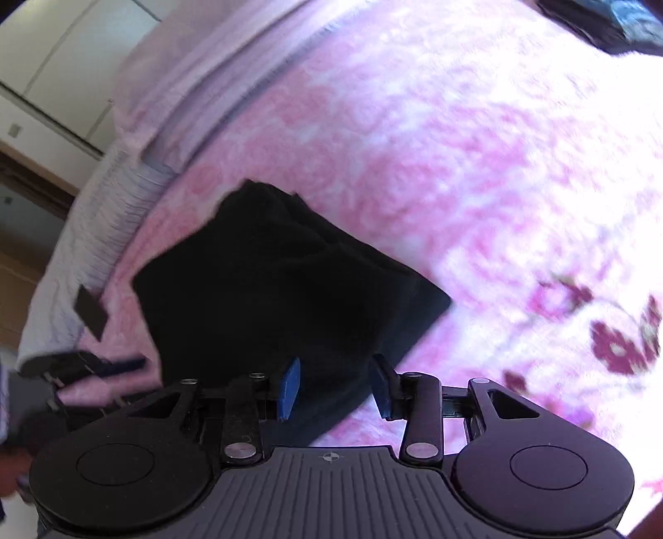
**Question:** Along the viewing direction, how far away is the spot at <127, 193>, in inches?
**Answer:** Estimated at 22.8 inches.

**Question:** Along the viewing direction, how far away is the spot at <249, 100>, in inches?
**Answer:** Estimated at 21.4 inches.

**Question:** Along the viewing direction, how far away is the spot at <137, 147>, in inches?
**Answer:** Estimated at 20.2 inches.

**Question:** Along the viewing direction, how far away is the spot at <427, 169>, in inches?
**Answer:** Estimated at 10.7 inches.

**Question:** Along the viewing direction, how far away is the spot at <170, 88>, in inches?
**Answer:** Estimated at 17.9 inches.

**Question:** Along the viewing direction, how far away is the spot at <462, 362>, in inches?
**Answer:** Estimated at 7.6 inches.

